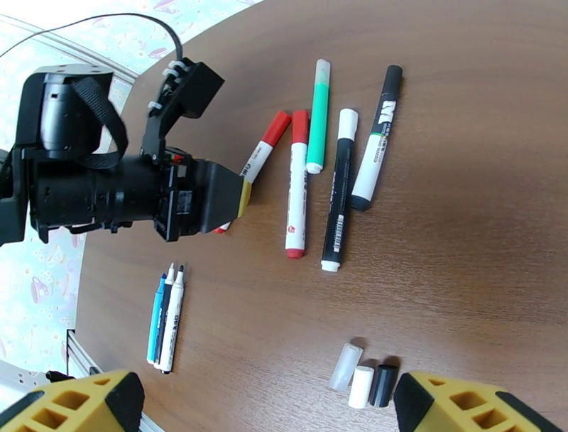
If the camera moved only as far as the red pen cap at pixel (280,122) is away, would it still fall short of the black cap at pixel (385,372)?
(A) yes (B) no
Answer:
(B) no
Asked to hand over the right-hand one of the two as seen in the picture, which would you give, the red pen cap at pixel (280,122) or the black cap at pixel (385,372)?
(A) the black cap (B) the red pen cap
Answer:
(A) the black cap
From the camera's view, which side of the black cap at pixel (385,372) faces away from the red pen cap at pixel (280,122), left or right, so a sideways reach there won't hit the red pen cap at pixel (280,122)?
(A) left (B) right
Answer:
(B) right
